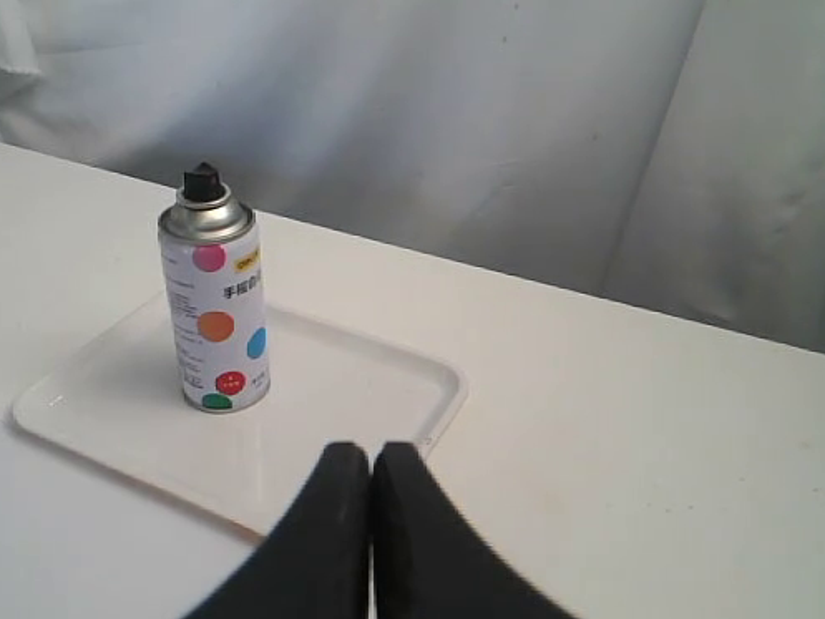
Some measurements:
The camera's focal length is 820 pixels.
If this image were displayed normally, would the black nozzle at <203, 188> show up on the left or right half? Left.
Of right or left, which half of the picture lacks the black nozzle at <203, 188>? Right.
